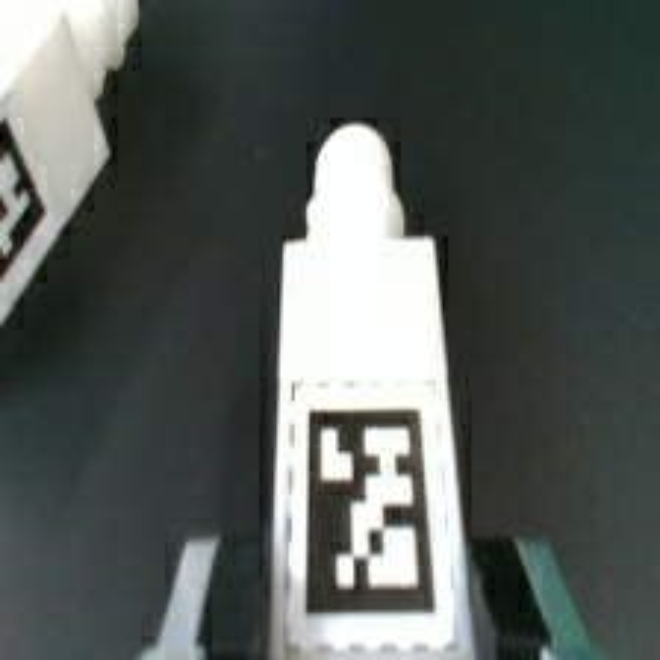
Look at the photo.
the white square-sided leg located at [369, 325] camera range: 0.080 m
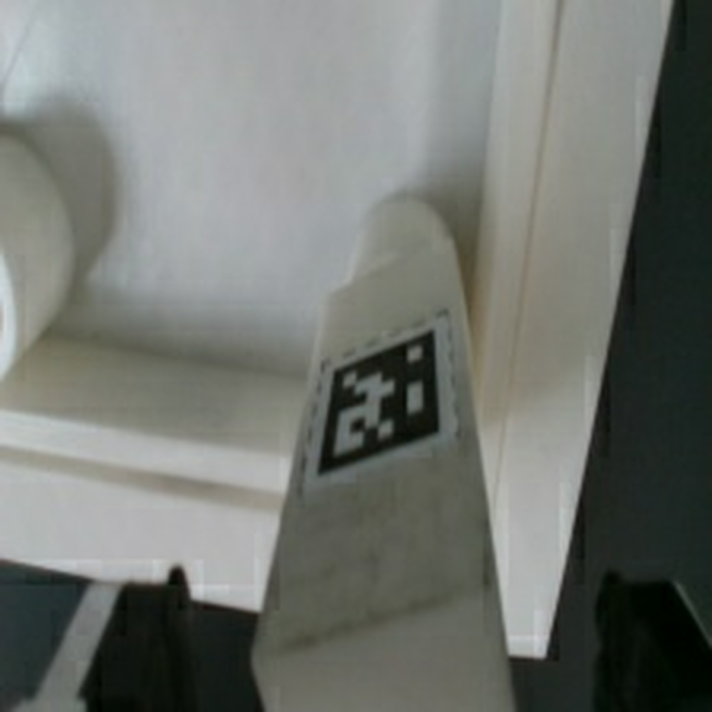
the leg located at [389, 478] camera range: 0.073 m
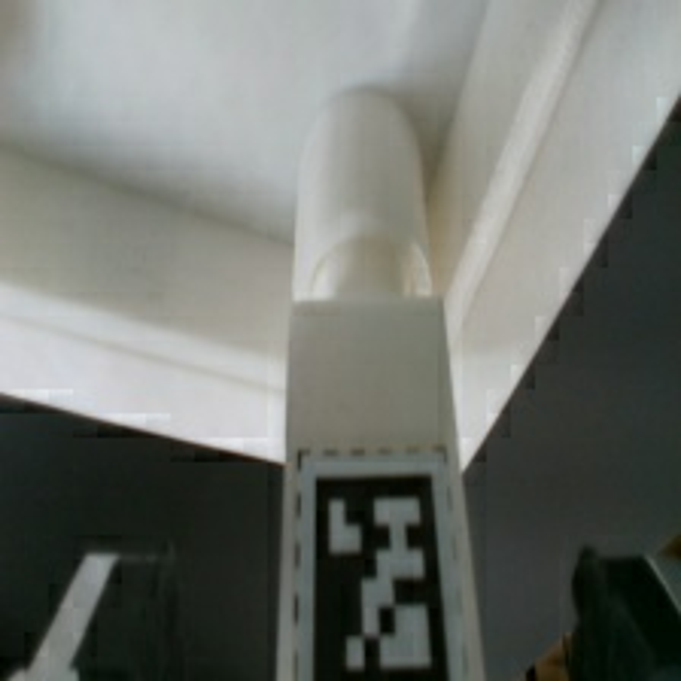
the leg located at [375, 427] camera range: 0.087 m
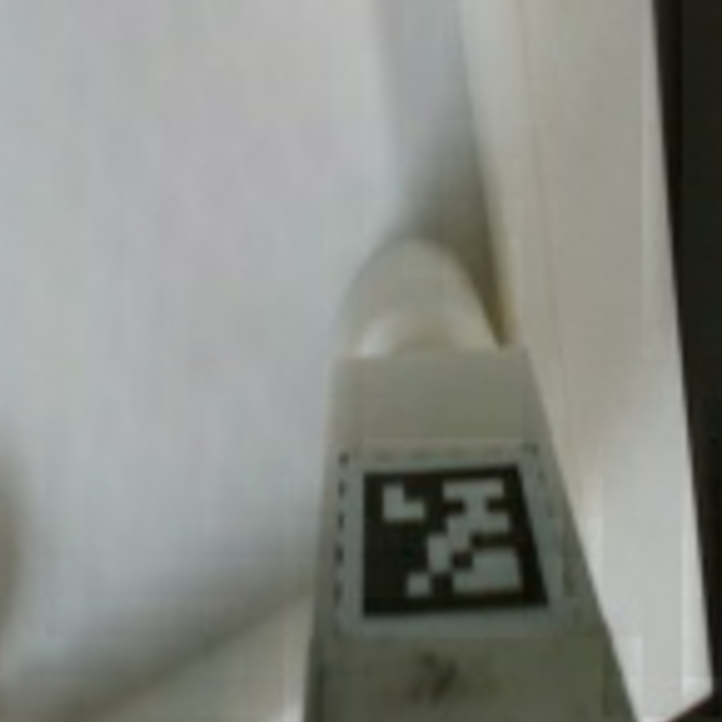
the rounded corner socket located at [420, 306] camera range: 0.134 m
